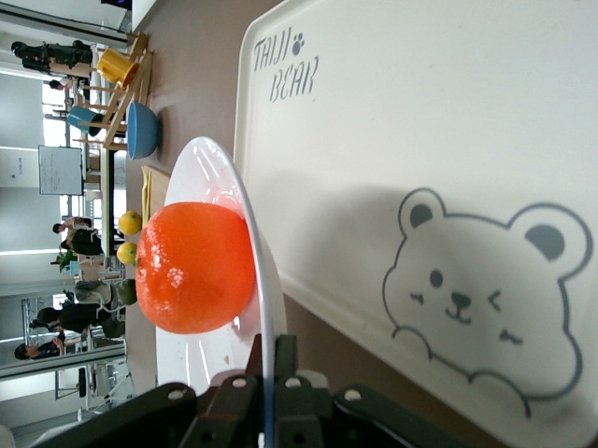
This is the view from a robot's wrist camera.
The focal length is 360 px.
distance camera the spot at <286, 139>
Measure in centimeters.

~33.9 centimeters.

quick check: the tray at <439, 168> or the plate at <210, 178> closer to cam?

The tray.

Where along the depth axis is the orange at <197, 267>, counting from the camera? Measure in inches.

~7.0 inches.

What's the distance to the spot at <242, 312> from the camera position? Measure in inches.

~7.9 inches.

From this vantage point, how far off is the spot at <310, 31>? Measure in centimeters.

~30.4 centimeters.

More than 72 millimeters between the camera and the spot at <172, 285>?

Yes.

